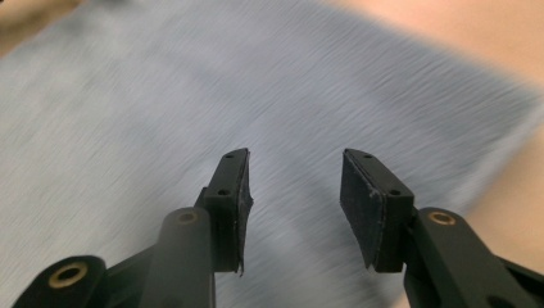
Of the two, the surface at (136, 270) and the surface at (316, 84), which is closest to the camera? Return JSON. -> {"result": "surface at (136, 270)"}
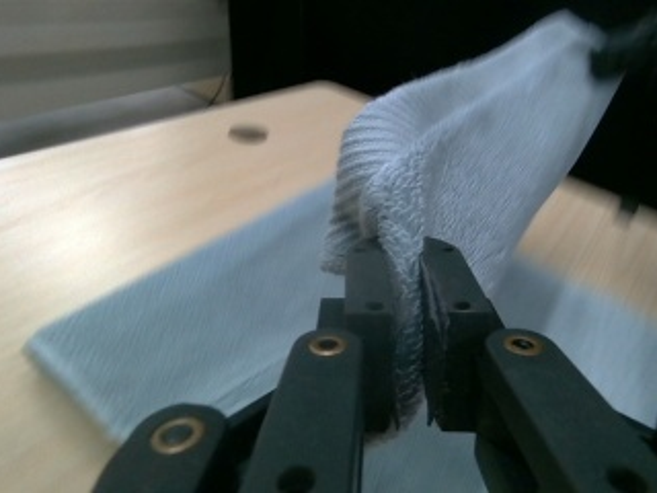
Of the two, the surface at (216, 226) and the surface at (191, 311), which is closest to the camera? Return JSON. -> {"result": "surface at (191, 311)"}
